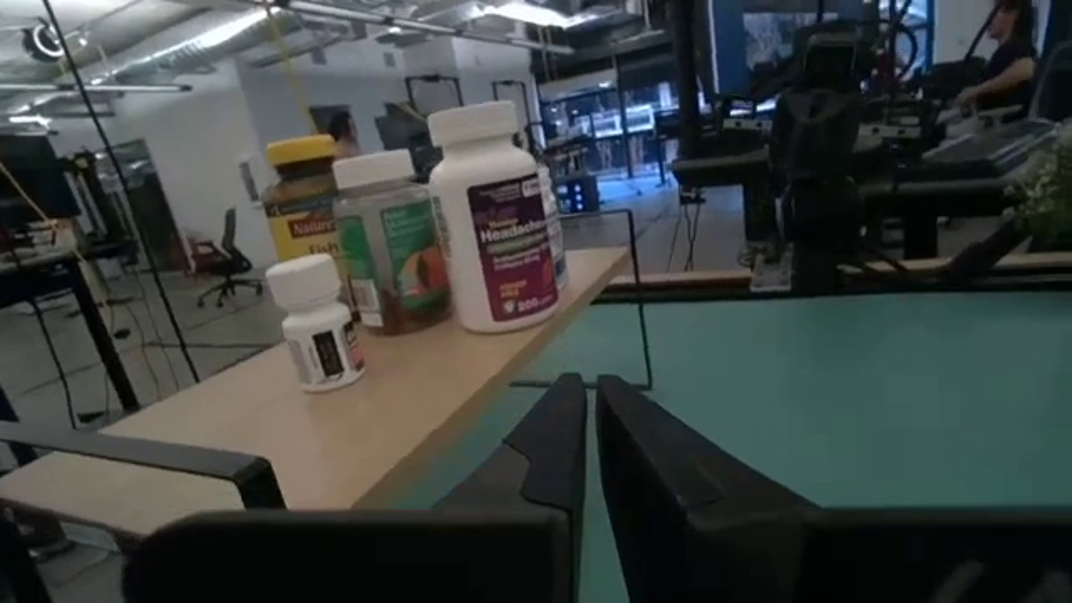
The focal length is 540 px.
Which appears later when sweeping across the photo from left to right, the yellow cap seen at (310, 148) or the round cap seen at (486, 119)?
The round cap
If this photo were printed on clear film and viewed from the back, would the yellow cap seen at (310, 148) be on the right or left of the white bottle seen at (486, 178)?
Right
